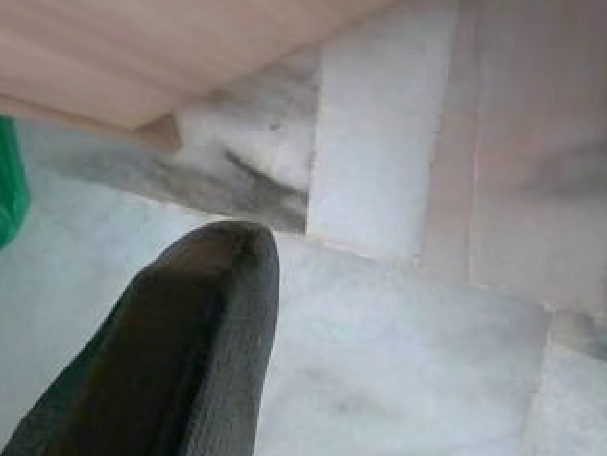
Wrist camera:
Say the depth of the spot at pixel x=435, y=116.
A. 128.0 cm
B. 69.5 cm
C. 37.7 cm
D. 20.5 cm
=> B
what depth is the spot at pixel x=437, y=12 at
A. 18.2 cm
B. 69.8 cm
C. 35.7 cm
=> B
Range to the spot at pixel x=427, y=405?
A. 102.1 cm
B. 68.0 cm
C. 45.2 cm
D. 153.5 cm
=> B
